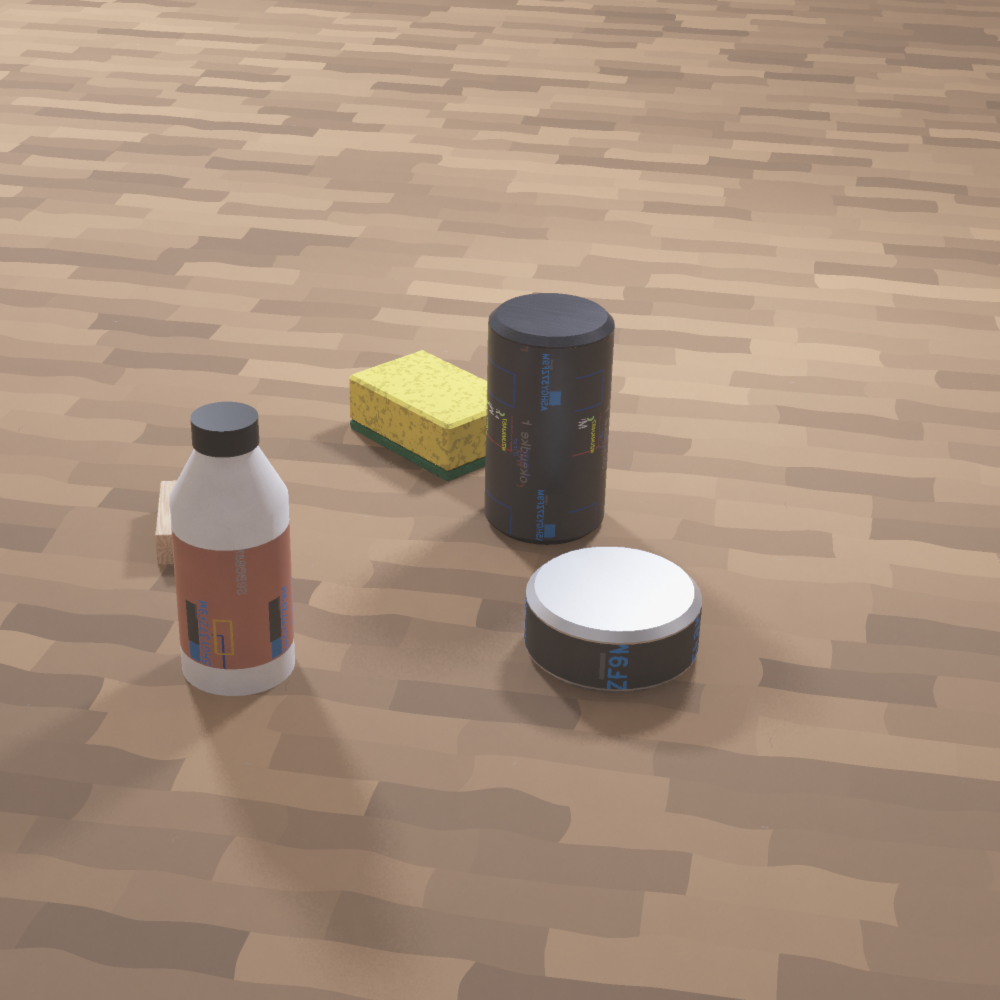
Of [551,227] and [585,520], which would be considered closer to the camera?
[585,520]

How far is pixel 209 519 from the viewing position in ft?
2.620

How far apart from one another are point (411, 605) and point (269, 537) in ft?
0.409

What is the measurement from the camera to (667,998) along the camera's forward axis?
26.68 inches

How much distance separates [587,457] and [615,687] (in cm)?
15.2

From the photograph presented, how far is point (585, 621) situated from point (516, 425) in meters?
0.140

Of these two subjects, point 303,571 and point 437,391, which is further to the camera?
point 437,391

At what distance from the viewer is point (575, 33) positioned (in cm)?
191.8

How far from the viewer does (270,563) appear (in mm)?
818

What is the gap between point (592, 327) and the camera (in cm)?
92.4

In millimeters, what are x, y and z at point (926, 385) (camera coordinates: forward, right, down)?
(1160, 274, -74)

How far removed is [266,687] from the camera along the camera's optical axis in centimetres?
84.7

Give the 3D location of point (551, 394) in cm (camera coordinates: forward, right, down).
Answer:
(92.4, 2.6, -5.4)

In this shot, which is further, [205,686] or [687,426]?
[687,426]

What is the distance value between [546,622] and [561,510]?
4.85 inches

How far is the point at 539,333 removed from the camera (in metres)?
0.916

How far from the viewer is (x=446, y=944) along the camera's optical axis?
700mm

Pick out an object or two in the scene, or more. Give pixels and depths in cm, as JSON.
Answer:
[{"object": "sponge", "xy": [423, 413], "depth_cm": 102.9}]
